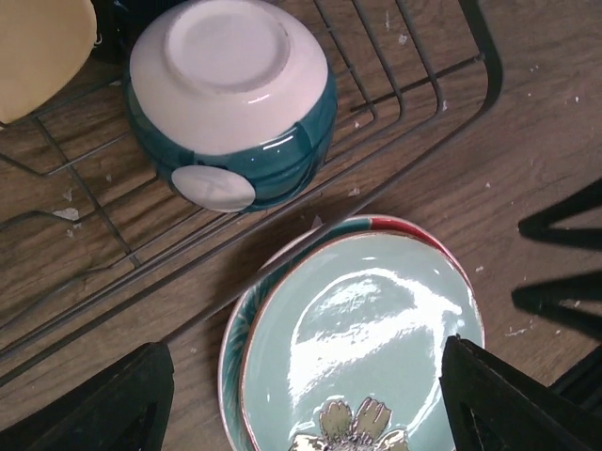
Straight-line distance, gripper fingertips to the white-and-teal bowl at (247,305)?
(1) 147 millimeters
(2) 75 millimeters
(1) 147 millimeters
Tell me how to nudge the arm so it's aiming right at the dish rack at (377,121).
(1) right 58 millimeters, up 25 millimeters
(2) right 58 millimeters, down 25 millimeters
(3) left 58 millimeters, up 25 millimeters
(4) left 58 millimeters, down 25 millimeters
(1) right 58 millimeters, up 25 millimeters
Figure out the three-component gripper-frame offset to the pale green dish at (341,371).
(1) right 27 millimeters, up 139 millimeters, forward 131 millimeters
(2) left 27 millimeters, down 139 millimeters, forward 131 millimeters
(3) left 27 millimeters, up 139 millimeters, forward 131 millimeters
(4) right 27 millimeters, down 139 millimeters, forward 131 millimeters
(4) right 27 millimeters, down 139 millimeters, forward 131 millimeters
Project the fingertip-to-dish rack vector onto the approach axis: how long is it?
(1) 532 millimeters
(2) 234 millimeters
(3) 353 millimeters
(4) 156 millimeters
(2) 234 millimeters
